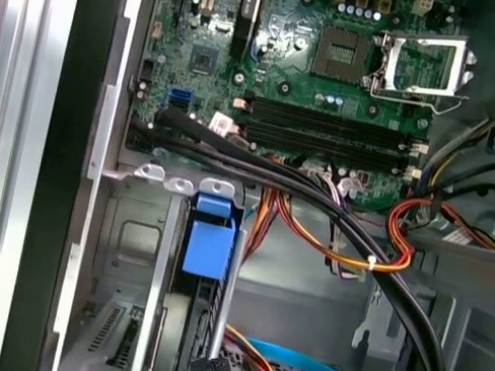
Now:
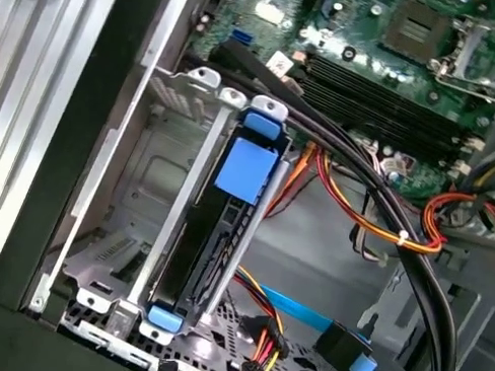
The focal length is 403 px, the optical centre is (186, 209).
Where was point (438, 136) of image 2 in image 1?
[385, 146]
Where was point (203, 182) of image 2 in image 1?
[172, 268]
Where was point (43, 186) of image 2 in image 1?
[20, 313]
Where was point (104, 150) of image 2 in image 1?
[72, 265]
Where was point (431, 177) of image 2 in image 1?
[388, 185]
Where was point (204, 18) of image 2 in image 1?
[142, 85]
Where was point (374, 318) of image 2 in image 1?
[366, 335]
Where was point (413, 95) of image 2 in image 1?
[353, 113]
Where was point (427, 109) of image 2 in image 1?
[369, 124]
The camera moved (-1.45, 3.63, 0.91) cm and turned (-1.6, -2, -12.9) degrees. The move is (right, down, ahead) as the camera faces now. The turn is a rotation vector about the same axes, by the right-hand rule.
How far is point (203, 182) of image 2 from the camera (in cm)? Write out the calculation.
In image 1: (172, 268)
Lens distortion: small
Corrected for the turn = (172, 268) rotated by (1.6, 2, 12.9) degrees = (174, 254)
Shift in y = 254 − 182 = 72 px
Pixels from centre = 254 − 209 = 45 px
Depth = (focal length × move down − pixels from centre × move ahead) / shift = (403 × 3.63 − 45 × 0.91) / 72 = (1462.89 − 40.95) / 72 = 1421.94 / 72 = 19.7 cm
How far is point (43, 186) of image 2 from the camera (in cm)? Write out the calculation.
In image 1: (20, 313)
Lens distortion: small
Corrected for the turn = (20, 313) rotated by (1.6, 2, 12.9) degrees = (20, 263)
Shift in y = 263 − 186 = 77 px
Pixels from centre = 263 − 209 = 54 px
Depth = (focal length × move down − pixels from centre × move ahead) / shift = (403 × 3.63 − 54 × 0.91) / 77 = (1462.89 − 49.14) / 77 = 1413.75 / 77 = 18.4 cm
